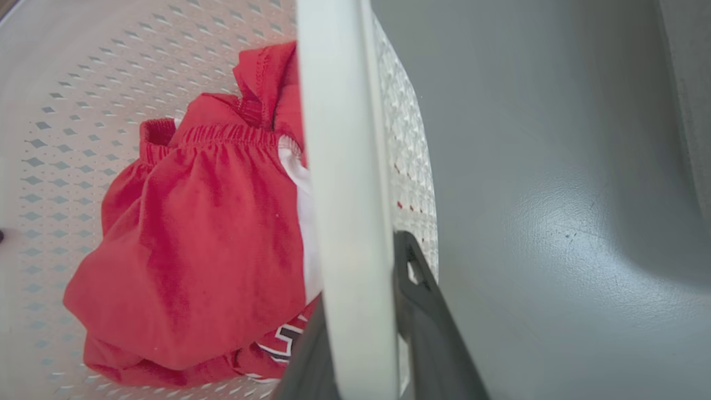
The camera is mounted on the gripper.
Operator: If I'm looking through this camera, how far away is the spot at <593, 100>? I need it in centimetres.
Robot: 17.7cm
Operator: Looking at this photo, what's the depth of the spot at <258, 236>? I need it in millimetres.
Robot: 165mm
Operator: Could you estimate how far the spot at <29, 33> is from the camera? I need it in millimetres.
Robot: 167mm
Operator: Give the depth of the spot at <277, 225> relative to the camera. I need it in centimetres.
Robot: 16.9cm
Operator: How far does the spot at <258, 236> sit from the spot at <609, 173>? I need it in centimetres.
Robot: 18.9cm
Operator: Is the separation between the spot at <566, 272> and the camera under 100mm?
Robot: No
